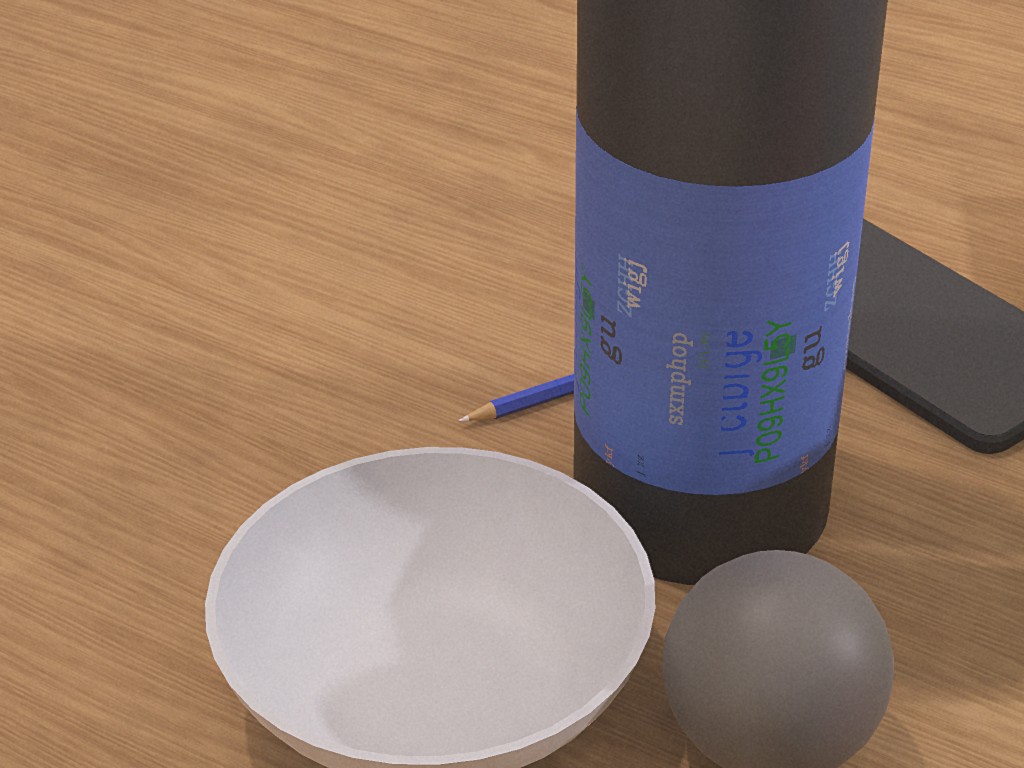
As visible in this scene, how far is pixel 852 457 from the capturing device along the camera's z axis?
2.305ft

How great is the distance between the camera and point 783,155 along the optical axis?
55.2 cm

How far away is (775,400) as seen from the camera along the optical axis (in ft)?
2.00

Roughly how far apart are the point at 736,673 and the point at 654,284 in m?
0.12

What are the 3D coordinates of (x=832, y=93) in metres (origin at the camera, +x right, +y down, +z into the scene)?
(0.088, -0.080, 0.547)

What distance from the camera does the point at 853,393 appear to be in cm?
73.1

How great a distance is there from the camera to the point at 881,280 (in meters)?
0.77

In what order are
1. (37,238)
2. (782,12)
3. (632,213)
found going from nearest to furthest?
(782,12) < (632,213) < (37,238)

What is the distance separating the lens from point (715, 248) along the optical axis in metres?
0.57

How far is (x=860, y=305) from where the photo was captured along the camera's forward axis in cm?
76.0

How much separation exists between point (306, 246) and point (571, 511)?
0.744 feet

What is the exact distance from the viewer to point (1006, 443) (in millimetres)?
700

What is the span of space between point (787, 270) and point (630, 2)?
9.5 centimetres

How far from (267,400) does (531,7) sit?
319 millimetres

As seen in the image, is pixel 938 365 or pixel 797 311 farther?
pixel 938 365

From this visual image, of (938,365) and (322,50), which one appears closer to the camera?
(938,365)

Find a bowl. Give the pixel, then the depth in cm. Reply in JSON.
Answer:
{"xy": [430, 610], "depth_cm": 64.0}

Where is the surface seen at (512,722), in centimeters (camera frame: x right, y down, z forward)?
(0.0, 10.2, 60.2)
